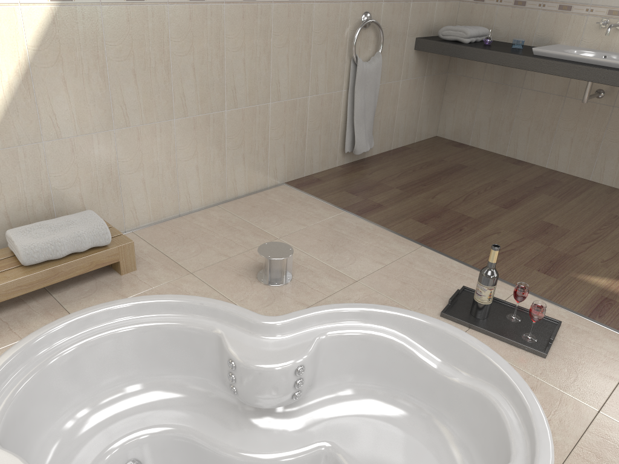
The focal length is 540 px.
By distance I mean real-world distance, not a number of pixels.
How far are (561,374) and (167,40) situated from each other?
207 cm

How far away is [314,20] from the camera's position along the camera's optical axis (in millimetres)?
2946

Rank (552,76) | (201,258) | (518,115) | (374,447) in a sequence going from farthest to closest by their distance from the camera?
(518,115) → (552,76) → (201,258) → (374,447)

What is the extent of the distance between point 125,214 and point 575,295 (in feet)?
6.75

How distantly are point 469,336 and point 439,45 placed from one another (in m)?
2.29

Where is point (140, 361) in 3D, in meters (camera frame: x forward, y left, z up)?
(2.09, 0.66, -0.51)

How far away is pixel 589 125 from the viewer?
3516 mm

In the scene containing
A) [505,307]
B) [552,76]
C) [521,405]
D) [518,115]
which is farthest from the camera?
[518,115]

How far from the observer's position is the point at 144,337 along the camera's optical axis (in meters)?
2.05

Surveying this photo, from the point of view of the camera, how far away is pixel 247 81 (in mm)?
2769

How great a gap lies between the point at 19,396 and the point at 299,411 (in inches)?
38.6

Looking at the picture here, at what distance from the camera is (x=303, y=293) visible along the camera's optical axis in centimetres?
218

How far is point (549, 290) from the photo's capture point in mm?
2326

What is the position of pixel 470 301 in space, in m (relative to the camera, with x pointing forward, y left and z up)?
(2.19, -0.66, -0.28)

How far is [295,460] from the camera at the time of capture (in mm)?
1961

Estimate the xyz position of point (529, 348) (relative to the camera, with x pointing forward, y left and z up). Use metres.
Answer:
(1.93, -0.79, -0.42)

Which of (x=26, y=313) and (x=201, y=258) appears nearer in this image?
(x=26, y=313)

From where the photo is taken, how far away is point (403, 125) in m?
3.95

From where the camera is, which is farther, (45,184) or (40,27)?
(45,184)

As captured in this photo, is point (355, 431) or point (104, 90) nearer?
point (355, 431)

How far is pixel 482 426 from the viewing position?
1.86 metres

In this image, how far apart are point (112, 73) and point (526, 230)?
85.6 inches

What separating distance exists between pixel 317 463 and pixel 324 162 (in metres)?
1.95
